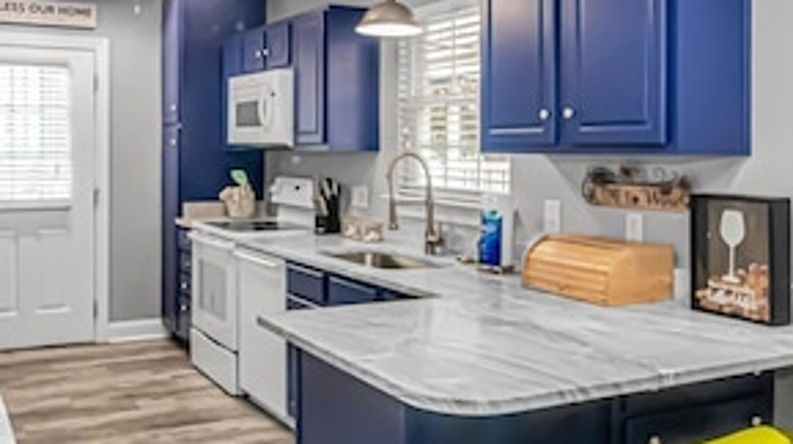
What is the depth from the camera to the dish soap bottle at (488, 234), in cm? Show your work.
Edge pixels: (491, 208), (489, 268)
True span parallel to the image plane ≈ 24.5 cm
Span in pixels = √((491 − 489)² + (268 − 208)²) = 60 px
Focal length ≈ 860 px
Depth = focal length × true span / span in pixels = 860 × 24.5 / 60 = 351.2 cm
